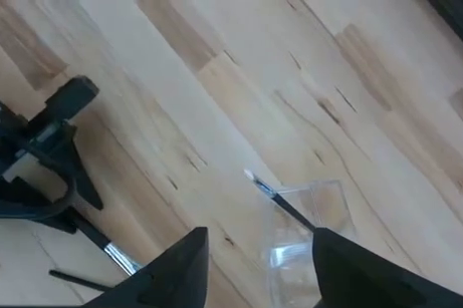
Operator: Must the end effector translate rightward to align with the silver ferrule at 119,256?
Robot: nope
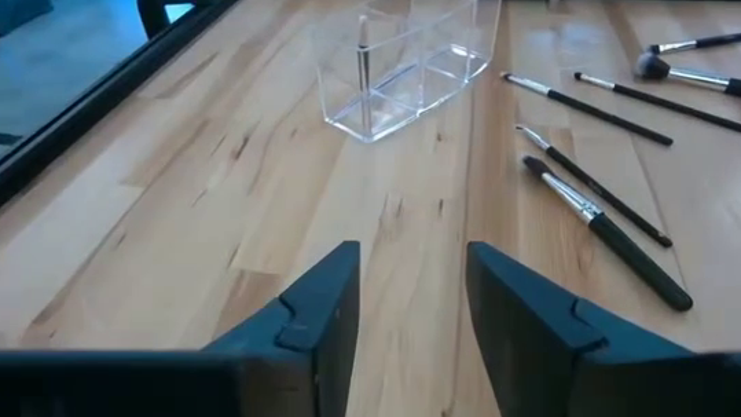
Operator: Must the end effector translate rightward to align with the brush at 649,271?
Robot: yep
